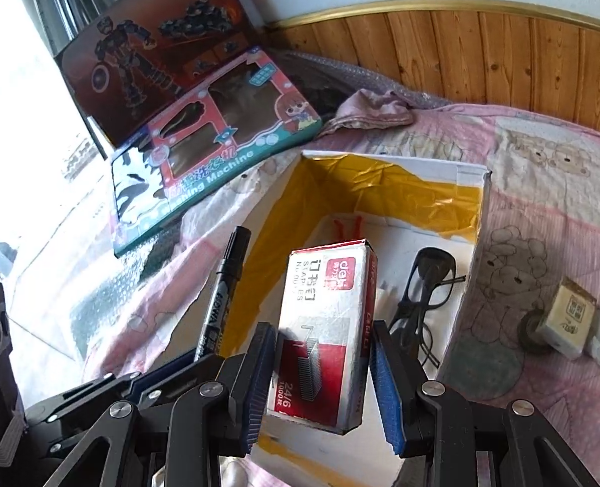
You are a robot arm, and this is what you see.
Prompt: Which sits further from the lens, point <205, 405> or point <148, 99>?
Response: point <148, 99>

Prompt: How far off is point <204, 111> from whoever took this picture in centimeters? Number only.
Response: 61.1

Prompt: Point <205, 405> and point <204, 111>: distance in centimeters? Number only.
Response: 65.9

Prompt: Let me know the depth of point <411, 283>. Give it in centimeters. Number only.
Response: 33.3

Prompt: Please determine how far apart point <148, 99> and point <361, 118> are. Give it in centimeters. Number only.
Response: 50.5

